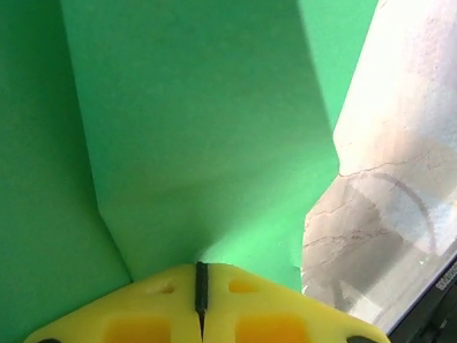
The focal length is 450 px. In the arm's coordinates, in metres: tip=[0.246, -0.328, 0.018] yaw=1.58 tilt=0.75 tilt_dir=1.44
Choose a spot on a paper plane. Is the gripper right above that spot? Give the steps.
Paper plane: pixel (170, 71)
Going straight down, the gripper lands at: (190, 280)
Error right in the picture ≈ -0.005 m
Error up in the picture ≈ 0.051 m
Picture right, in the arm's axes = (cos(yaw), sin(yaw)) = (cos(1.58), sin(1.58)) = (-0.009, 1.000)
Picture up, in the arm's axes = (-sin(yaw), cos(yaw)) = (-1.000, -0.009)
Move = error right × picture right + error up × picture up = -0.005 × (-0.009, 1.000) + 0.051 × (-1.000, -0.009) = (-0.051, -0.005) m
Goal = tip + move = (0.246, -0.328) + (-0.051, -0.005) = (0.195, -0.333) m
Distance to move = √((-0.051)² + (-0.005)²) = 0.051 m
Lined up (within 0.02 m)? 0.051 ≥ 0.02, so no
